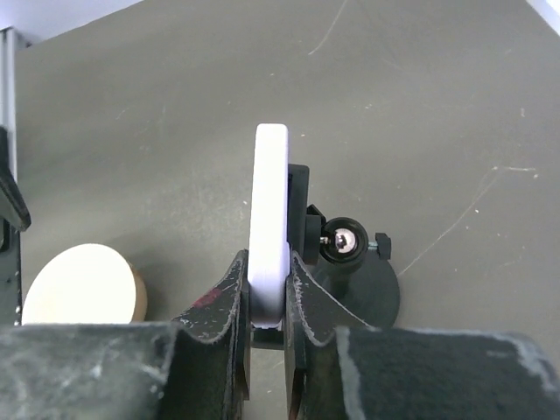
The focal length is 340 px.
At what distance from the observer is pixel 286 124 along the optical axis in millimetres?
422

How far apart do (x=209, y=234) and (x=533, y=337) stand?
0.328m

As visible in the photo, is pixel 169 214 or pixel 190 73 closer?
pixel 169 214

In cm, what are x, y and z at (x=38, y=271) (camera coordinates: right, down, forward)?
(-28.9, 7.1, 40.7)

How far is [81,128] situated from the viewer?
1.563 ft

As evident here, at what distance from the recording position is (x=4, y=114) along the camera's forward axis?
50.9 centimetres

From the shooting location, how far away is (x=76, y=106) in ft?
1.619

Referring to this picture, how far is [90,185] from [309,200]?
0.284m

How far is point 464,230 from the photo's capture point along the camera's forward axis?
0.343 metres

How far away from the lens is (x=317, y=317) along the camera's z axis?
8.1 centimetres

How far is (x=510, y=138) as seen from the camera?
0.369 meters

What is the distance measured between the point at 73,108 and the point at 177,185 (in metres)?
0.223

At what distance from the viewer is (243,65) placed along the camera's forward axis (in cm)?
46.8

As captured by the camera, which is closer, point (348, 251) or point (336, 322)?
point (336, 322)

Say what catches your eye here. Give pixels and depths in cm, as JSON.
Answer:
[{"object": "phone stand", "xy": [363, 293], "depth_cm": 32.2}]

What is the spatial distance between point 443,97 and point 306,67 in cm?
17.3

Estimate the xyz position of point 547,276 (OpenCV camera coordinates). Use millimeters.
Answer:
(249, 60, 316)

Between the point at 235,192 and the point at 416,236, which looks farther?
the point at 235,192
